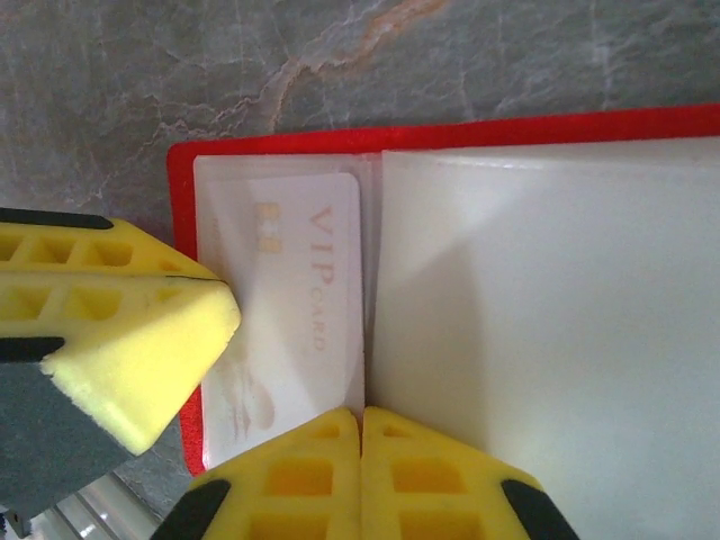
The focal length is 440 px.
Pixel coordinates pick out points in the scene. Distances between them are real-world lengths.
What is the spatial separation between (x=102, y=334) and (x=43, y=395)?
1.4cm

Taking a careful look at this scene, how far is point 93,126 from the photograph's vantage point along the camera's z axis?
0.155 meters

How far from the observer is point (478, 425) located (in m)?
0.074

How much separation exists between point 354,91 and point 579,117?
44 millimetres

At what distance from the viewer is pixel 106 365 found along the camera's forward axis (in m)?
0.084

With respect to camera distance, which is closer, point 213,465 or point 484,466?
point 484,466

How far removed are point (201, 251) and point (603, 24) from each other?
100mm

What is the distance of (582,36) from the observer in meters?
0.066

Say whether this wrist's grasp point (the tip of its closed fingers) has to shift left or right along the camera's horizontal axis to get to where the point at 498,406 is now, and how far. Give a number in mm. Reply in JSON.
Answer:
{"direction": "right", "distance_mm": 22}

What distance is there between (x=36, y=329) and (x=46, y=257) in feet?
0.093

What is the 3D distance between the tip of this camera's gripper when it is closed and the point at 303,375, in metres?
0.019

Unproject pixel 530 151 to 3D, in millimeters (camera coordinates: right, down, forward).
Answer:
(25, -17, 65)

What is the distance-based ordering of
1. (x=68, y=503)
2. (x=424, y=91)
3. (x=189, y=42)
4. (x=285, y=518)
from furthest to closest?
(x=68, y=503)
(x=189, y=42)
(x=424, y=91)
(x=285, y=518)

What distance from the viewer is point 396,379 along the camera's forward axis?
0.084 meters

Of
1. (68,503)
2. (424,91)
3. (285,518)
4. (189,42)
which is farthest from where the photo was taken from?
(68,503)

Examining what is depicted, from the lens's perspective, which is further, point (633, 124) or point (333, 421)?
point (333, 421)

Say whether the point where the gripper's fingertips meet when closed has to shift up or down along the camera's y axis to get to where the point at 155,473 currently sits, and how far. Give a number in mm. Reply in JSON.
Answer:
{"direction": "down", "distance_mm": 46}

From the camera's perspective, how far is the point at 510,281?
0.221 ft

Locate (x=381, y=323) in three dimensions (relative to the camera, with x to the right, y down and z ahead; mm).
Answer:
(3, 11, 84)

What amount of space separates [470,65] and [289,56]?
0.044 m

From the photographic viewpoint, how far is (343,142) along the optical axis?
0.089 m

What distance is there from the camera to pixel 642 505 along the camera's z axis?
0.202 feet

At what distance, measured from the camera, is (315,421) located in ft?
0.272

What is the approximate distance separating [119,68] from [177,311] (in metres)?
0.093

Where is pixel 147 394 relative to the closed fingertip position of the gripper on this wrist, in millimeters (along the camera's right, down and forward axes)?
(-47, -8, 0)

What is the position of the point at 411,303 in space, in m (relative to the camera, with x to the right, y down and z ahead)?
(0.008, 0.007, 0.079)
